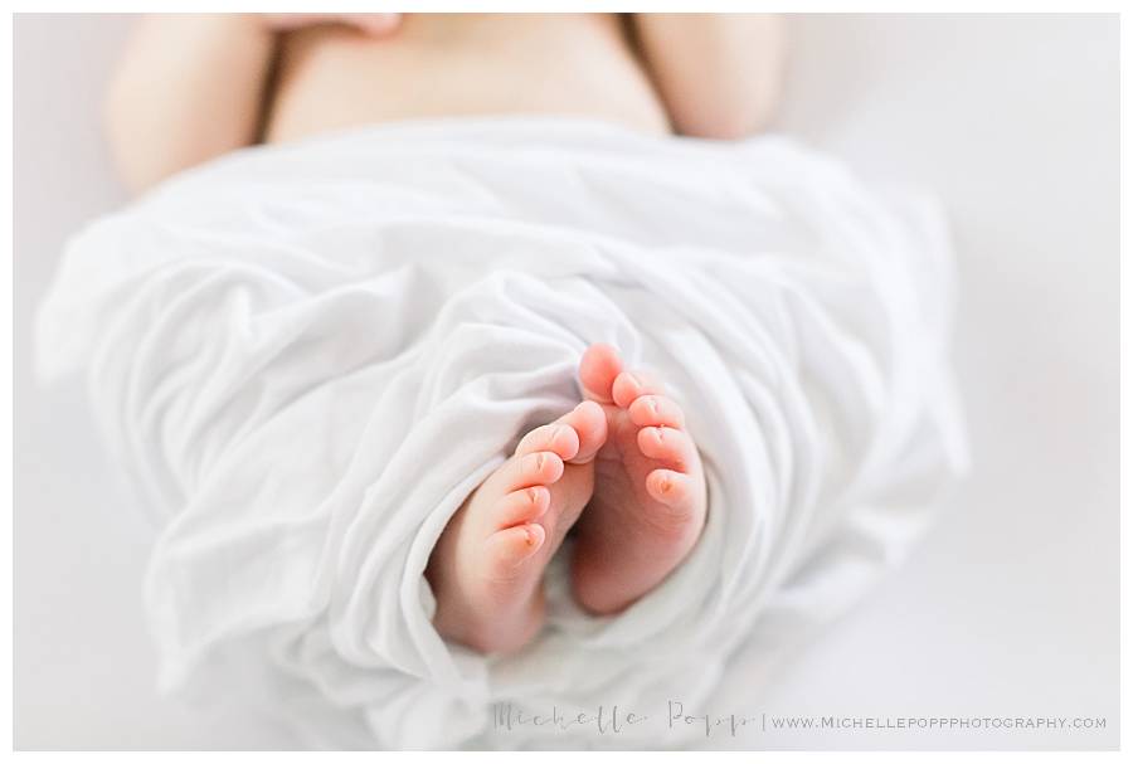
Input: hey which is further back, the soft white cloth or the swaddled baby
Options: the soft white cloth | the swaddled baby
Output: the swaddled baby
Input: how wide the soft white cloth is?
Options: 34 cm | 11 cm | 23 cm | 16 cm
Output: 23 cm
Input: Not the length, the width: how wide is the swaddled baby?
Options: 36 cm | 20 cm | 11 cm
Output: 20 cm
Input: What's the distance between the soft white cloth located at (466, 345) and the swaddled baby located at (456, 74)?
Options: 12 cm | 20 cm
Output: 12 cm
